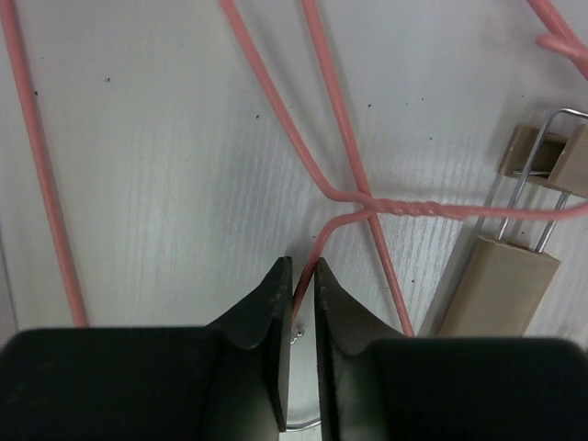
[request] How much distance lies between the spot at pixel (403, 20) and the spot at pixel (522, 243), point to point (meters)?
[reply] It comes to 0.10 metres.
[request] The spot at pixel (514, 121) — depth (meters)?
[reply] Maybe 0.14 metres.
[request] How far away from the viewer does the spot at pixel (522, 243) sit (meters)?
[reply] 0.15 metres or so.
[request] Looking at this photo, is the spot at pixel (230, 349) or the spot at pixel (325, 50) farther from where the picture was taken?
[reply] The spot at pixel (325, 50) is the more distant one.
[request] distance from camera to the spot at pixel (403, 20) (meters)?
[reply] Looks like 0.13 metres.
[request] Q: distance between the spot at pixel (230, 349) and the spot at pixel (325, 50) (meters)?
[reply] About 0.12 metres apart.
